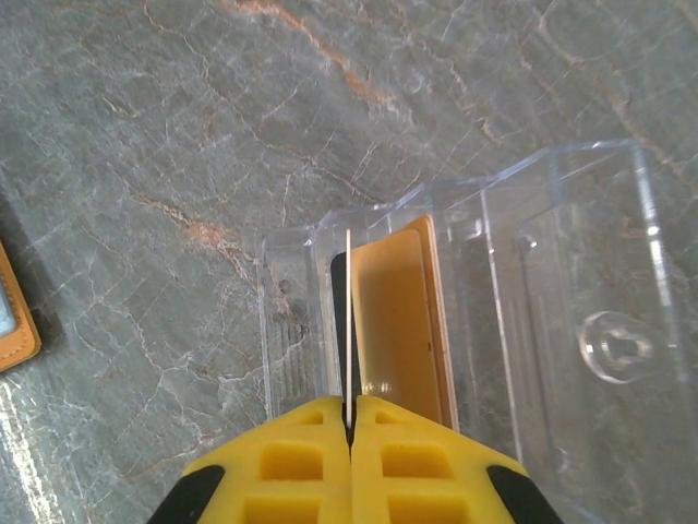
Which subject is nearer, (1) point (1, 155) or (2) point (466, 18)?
(1) point (1, 155)

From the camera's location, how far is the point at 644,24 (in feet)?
0.740

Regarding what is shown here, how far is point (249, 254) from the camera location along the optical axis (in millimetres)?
185

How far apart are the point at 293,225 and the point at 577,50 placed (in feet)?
0.566

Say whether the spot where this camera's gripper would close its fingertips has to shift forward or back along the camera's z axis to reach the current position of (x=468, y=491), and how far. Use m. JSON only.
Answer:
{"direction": "back", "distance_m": 0.036}

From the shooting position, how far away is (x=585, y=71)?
0.217m

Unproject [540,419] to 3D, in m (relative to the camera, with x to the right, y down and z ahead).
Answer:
(0.083, 0.072, 0.188)

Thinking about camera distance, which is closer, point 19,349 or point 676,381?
point 19,349

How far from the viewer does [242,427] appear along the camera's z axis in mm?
175

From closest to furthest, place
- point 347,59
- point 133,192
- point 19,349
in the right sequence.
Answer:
point 19,349, point 133,192, point 347,59

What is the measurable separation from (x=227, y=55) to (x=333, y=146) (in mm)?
66

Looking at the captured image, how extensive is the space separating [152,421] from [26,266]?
0.083 metres

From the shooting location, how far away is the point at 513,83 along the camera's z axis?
0.695ft

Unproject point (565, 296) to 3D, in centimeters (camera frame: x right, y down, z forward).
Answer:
(9.9, 1.8, 19.8)

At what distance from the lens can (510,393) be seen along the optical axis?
0.620 feet

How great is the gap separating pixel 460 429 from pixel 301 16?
205 mm

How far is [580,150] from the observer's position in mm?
211

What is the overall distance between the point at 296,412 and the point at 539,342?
14.7 centimetres

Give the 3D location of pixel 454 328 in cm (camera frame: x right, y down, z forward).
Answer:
(4.5, 3.1, 19.1)

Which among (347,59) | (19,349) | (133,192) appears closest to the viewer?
(19,349)

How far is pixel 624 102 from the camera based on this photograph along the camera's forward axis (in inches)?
8.55

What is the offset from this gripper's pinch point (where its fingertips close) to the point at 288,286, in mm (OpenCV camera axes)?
(-29, -23, 92)

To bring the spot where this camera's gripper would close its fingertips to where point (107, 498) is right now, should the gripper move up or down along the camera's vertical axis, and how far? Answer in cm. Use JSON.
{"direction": "down", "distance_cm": 5.9}

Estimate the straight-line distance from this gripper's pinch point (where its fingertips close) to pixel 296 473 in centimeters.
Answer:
2.4

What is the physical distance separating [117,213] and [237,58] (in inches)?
3.52

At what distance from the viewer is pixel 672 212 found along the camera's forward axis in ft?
0.693
